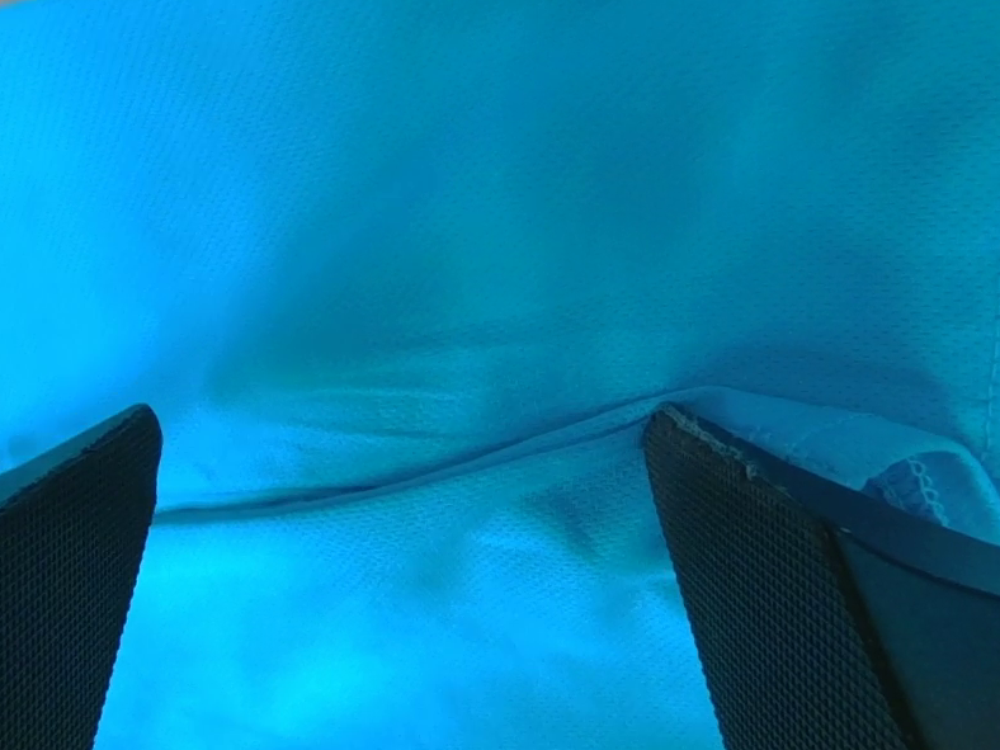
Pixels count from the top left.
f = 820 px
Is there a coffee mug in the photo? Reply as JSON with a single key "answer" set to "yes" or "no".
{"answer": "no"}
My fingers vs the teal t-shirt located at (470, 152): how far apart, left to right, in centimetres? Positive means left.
-1.1
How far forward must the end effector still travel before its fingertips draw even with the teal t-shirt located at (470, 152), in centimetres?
3.0
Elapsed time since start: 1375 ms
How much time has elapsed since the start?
1375 ms
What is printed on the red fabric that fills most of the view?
The fabric is blue, with no visible print.
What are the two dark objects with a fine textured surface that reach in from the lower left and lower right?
They are the fingers of a gripper.
